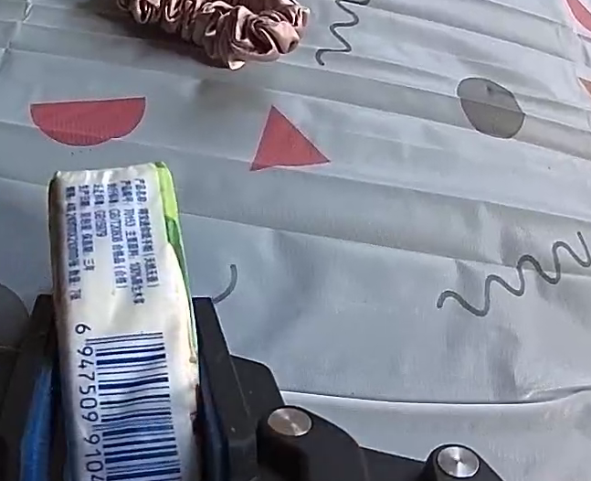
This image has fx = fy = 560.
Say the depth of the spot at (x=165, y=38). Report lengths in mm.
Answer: Close to 193 mm.
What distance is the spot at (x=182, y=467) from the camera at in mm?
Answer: 86 mm from the camera.
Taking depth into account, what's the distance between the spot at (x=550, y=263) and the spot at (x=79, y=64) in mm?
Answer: Close to 181 mm.
